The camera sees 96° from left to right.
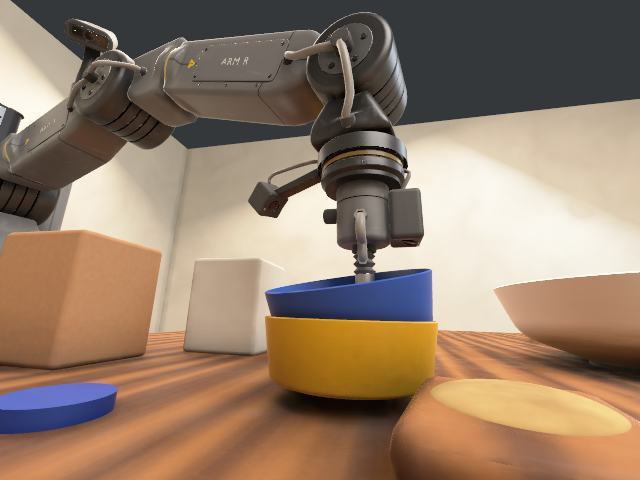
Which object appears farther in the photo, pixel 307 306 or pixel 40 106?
pixel 40 106

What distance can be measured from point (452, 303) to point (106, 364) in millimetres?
2022

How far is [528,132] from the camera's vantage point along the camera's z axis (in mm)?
2107

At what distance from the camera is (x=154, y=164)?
237.1 centimetres

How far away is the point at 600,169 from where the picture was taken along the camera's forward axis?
6.366 feet

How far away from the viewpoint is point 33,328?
0.224m

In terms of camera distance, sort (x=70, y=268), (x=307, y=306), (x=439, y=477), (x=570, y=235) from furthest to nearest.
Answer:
(x=570, y=235) > (x=70, y=268) > (x=307, y=306) > (x=439, y=477)

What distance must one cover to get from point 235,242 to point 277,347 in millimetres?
2364

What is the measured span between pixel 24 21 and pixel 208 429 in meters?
2.410

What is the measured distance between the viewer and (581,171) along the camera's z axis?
6.440 feet

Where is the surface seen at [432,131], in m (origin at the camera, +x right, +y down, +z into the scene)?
(0.883, -0.852, 2.273)

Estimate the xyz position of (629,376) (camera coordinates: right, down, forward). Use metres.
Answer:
(0.280, 0.123, 0.262)

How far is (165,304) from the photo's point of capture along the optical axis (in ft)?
7.909

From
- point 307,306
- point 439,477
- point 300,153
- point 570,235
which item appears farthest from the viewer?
point 300,153

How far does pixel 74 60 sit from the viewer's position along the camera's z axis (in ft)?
5.818

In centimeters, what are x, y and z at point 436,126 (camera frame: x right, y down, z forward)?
(91.6, -89.3, 227.6)

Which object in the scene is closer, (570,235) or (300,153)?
(570,235)

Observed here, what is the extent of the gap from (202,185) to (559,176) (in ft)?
9.150

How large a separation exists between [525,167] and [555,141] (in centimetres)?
28.1

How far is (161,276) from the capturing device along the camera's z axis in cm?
241.0

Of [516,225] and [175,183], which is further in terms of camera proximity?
[175,183]

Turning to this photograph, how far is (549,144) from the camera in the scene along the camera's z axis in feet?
6.737

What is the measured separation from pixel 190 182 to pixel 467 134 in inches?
93.75
